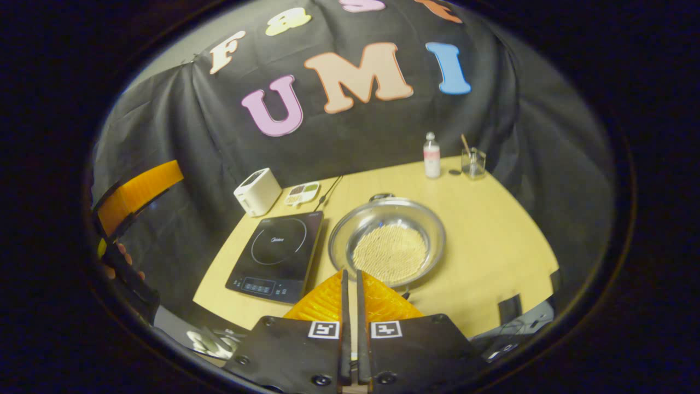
Could you figure out which of point column 294, row 105 and the table @ column 492, row 247 is farther away?
=> point column 294, row 105
Give the depth of the small divided dish @ column 302, row 193 relative to the camera. (in inches) Leave out the unit.
=> 31.6
What's the distance between the table @ column 492, row 247 and the small divided dish @ column 302, row 193 in inches? Leave out the unit.
=> 30.6
Point column 492, row 208 and point column 294, row 105: distance in inches? Leave out the unit.
=> 33.0
Point column 233, row 198 and point column 280, row 232: which of them is farther from the lens?
=> point column 233, row 198
